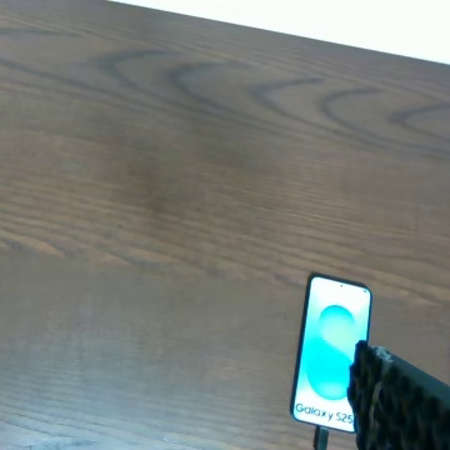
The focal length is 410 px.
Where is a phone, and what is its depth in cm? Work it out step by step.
Position in the image: (335, 324)
Endpoints: (321, 425), (342, 280)
Size in the image = √((342 - 321)² + (425 - 280)²) = 147 px
Physical size ≈ 15.8 cm
Depth = focal length · physical size / size in the image = 410 · 15.8 / 147 = 44.1 cm
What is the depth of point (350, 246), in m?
0.490
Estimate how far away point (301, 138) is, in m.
0.523
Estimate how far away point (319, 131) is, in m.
0.529
